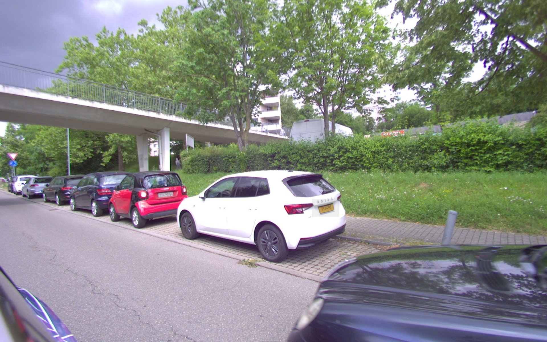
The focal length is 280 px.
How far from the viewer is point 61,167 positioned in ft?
117

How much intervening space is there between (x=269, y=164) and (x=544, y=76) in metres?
10.6

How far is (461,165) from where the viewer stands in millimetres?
9426

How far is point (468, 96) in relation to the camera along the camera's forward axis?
15.5 feet

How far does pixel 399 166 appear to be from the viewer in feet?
33.5

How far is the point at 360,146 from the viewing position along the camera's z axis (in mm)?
11080

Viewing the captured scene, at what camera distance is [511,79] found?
13.6 ft

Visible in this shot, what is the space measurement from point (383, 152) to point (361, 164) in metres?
0.99

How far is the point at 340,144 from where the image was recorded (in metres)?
11.5

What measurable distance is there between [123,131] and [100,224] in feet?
51.4

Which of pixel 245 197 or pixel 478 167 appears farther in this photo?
pixel 478 167

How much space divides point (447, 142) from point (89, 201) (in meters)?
13.0

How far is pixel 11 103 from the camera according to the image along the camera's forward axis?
14714 millimetres

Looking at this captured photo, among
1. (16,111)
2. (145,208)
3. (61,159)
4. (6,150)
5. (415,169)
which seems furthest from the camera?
(61,159)

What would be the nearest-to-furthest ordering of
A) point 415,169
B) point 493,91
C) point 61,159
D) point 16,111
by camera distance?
point 493,91, point 415,169, point 16,111, point 61,159

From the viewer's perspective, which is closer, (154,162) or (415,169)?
(415,169)

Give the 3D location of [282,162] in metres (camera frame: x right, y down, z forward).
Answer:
(0.60, -0.35, 13.31)

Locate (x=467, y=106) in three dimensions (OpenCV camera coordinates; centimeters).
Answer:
(322, -101, 463)

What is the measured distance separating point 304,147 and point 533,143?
7.46 meters

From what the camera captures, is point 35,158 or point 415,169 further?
point 35,158

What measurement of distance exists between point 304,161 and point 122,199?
7.31 m

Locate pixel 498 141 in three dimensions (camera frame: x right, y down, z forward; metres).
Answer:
(6.94, -0.84, 8.60)

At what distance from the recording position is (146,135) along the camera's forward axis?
24.2m
